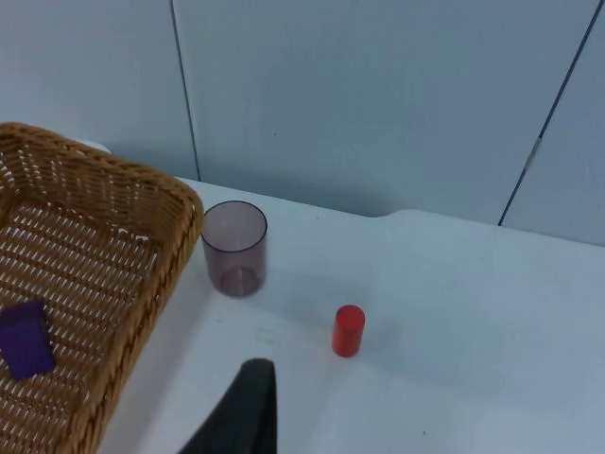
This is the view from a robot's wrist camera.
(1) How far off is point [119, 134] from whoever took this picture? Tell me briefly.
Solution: The camera is 31.2 in from point [119, 134].
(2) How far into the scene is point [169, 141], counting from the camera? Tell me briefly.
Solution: Somewhere near 30.5 in.
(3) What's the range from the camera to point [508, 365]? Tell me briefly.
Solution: It's roughly 24.1 in from the lens.
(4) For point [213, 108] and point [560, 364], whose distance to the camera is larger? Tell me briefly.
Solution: Point [213, 108] lies farther out.
